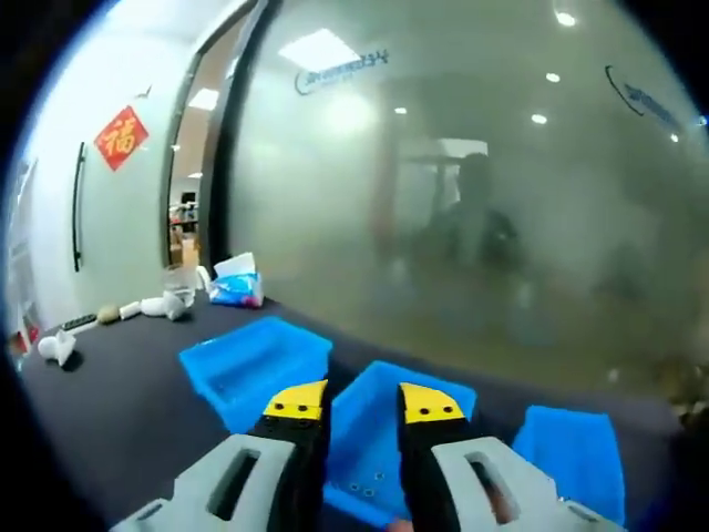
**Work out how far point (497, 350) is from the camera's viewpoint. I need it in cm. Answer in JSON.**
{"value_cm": 30.2}

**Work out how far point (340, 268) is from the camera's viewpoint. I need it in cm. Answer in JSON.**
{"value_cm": 42.4}

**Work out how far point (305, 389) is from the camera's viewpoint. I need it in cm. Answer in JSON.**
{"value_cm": 9.5}

